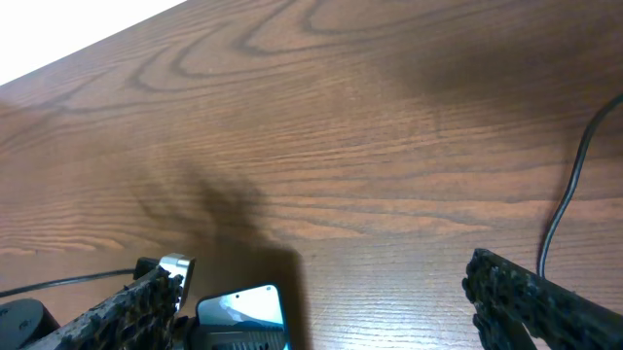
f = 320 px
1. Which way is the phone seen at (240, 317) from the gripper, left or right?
left
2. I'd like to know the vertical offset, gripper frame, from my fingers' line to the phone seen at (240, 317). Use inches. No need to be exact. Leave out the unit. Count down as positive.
7
